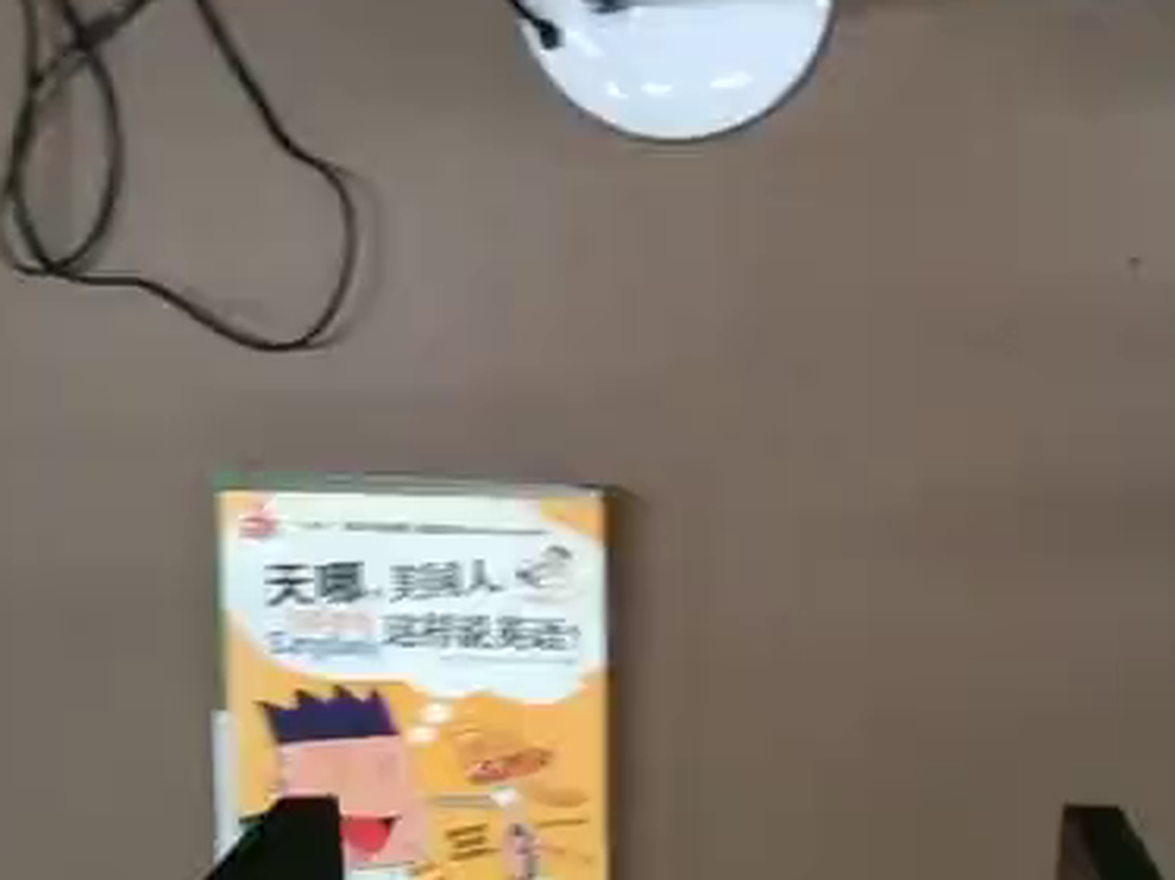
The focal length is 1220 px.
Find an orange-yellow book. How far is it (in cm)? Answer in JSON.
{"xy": [413, 727], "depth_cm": 57.1}
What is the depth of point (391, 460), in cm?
58.3
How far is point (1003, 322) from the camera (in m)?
0.566
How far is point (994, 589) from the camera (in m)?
0.580
